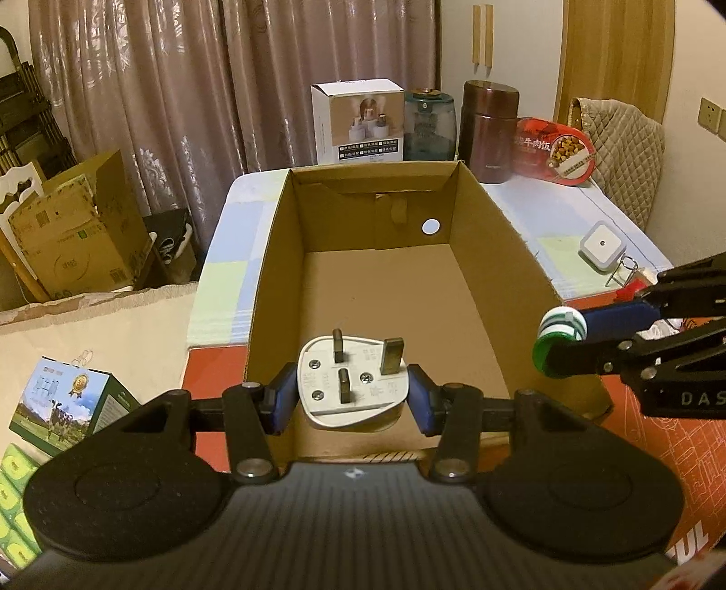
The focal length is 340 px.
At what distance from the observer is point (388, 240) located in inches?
17.88

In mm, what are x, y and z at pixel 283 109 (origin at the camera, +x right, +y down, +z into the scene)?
(-297, -751, 1260)

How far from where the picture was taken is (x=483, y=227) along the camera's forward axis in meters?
0.339

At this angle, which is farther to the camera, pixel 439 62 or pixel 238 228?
pixel 439 62

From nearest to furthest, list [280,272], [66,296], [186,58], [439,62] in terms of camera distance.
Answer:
[280,272], [66,296], [186,58], [439,62]

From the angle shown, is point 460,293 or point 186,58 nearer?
point 460,293

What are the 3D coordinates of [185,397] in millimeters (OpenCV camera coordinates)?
(-49, 31, 86)

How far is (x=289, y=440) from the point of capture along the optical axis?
0.262m

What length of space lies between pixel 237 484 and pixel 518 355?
28.1cm

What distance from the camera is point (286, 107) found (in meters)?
1.265

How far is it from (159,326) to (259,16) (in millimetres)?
1194

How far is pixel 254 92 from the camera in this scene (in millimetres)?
1166

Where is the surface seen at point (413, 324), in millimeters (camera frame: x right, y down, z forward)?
(64, 40, 367)

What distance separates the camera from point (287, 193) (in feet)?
1.175

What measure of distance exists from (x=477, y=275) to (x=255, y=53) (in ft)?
4.218

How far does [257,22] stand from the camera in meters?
0.991

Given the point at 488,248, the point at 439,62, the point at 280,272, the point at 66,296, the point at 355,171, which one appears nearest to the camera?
the point at 280,272

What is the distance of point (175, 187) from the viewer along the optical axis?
1.463 m

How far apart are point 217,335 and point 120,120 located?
1448 millimetres

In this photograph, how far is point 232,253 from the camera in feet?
1.559

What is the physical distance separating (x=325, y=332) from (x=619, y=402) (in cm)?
34.1

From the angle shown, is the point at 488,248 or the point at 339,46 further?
the point at 339,46

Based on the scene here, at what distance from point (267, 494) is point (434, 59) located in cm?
156.5
